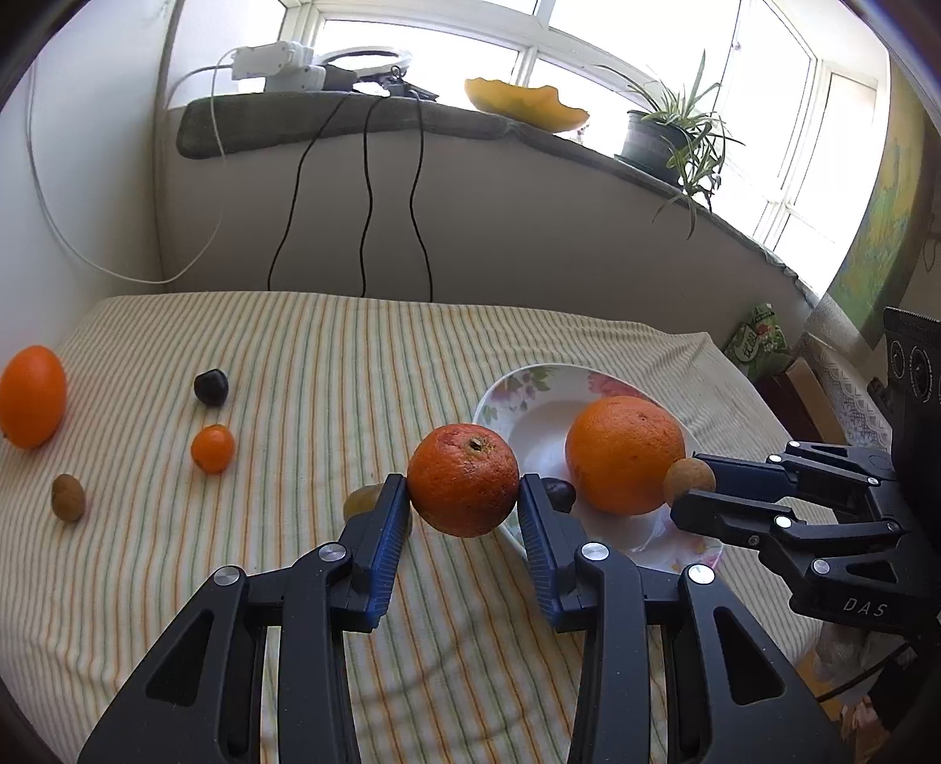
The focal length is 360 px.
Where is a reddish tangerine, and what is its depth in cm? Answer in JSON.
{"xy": [463, 479], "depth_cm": 9.8}
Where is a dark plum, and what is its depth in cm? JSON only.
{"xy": [210, 385], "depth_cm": 18.7}
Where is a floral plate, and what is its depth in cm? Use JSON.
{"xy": [530, 382], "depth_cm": 24.0}
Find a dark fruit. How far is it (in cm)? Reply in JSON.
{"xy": [559, 491], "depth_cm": 17.9}
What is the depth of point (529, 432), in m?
0.225
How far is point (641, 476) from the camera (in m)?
0.165
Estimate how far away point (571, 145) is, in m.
0.390
